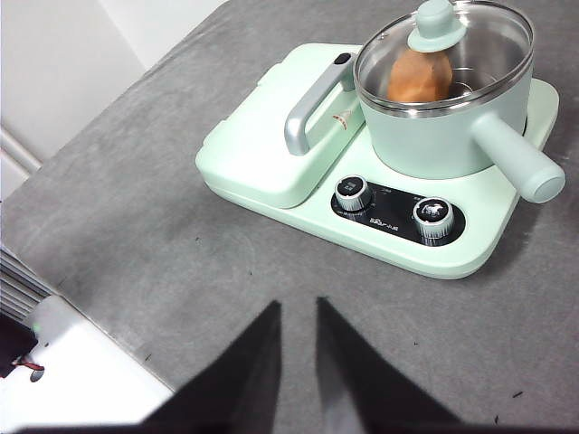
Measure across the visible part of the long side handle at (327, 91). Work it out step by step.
True span ≈ 12.8 cm
Edges: (287, 147), (353, 56)
Span in the image = √((353 − 287)² + (147 − 56)²) = 112 px
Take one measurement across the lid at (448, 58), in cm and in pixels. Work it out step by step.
True span ≈ 15.2 cm
Edges: (357, 58), (531, 58)
Span in the image = 531 − 357 = 174 px
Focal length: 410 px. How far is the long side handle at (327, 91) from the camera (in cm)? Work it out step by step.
Distance = focal length × true span / span in the image = 410 × 12.8 / 112 = 46.9 cm
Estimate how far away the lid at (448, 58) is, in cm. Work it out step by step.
Distance = focal length × true span / span in the image = 410 × 15.2 / 174 = 35.8 cm
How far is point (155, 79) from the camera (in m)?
0.889
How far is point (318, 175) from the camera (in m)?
0.443
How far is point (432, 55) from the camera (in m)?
0.376
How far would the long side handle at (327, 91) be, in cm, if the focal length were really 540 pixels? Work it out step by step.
Distance = focal length × true span / span in the image = 540 × 12.8 / 112 = 61.7 cm
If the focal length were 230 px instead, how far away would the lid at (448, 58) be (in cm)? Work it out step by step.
Distance = focal length × true span / span in the image = 230 × 15.2 / 174 = 20.1 cm
